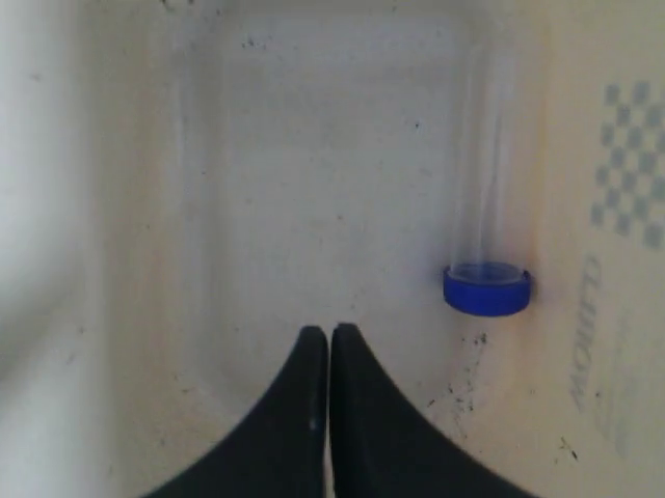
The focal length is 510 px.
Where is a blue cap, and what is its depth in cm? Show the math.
Pixel: (481, 289)
Opposite edges: (444, 289), (530, 289)
Size in pixels = 530 − 444 = 86 px
Actual size ≈ 3.4 cm
Depth = focal length × actual size ÷ size in pixels = 510 × 3.4 ÷ 86 = 20.2 cm
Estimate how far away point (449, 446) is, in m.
0.07
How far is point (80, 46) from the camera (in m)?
0.15
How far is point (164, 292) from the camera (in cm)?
22.6
